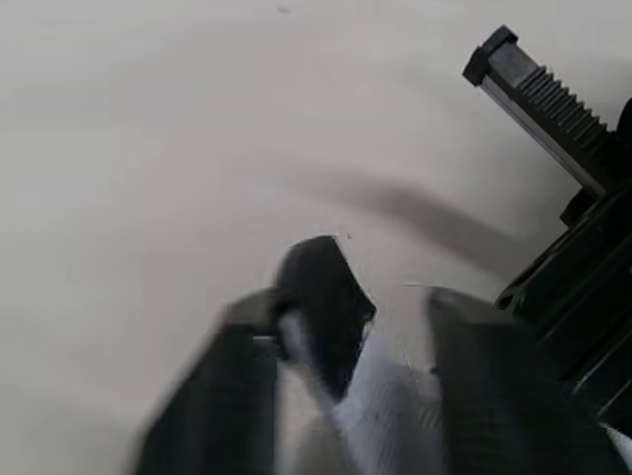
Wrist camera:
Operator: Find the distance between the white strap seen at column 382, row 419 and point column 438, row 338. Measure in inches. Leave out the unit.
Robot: 0.9
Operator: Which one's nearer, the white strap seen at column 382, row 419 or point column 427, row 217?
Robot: white strap seen at column 382, row 419
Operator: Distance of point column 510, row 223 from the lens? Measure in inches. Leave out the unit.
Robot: 6.9
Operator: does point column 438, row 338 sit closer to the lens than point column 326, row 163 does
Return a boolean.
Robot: true
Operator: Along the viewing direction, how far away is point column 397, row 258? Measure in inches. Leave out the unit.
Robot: 6.6
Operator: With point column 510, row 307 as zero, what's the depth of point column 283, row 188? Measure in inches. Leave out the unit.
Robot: 2.7
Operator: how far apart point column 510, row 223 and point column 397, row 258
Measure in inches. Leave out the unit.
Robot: 1.4
